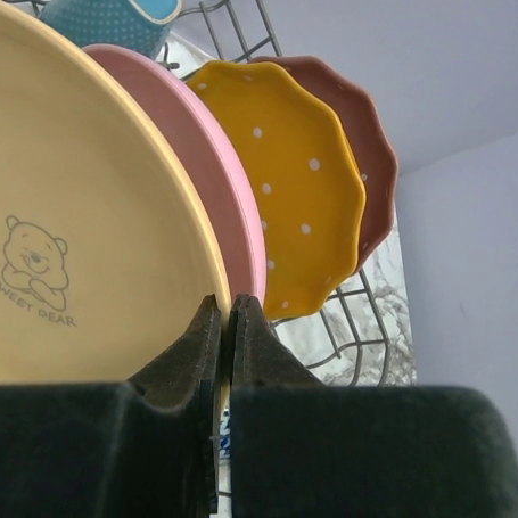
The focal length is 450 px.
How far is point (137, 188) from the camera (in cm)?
14.7
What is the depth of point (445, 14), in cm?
47.0
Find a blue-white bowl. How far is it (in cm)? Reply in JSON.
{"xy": [120, 8], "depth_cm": 28.2}
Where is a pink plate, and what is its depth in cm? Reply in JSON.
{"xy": [188, 125], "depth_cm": 19.3}
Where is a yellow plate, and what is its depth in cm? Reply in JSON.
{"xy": [287, 137], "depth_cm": 30.8}
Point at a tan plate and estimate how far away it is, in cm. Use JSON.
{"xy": [54, 253], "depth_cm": 17.1}
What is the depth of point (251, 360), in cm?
9.1
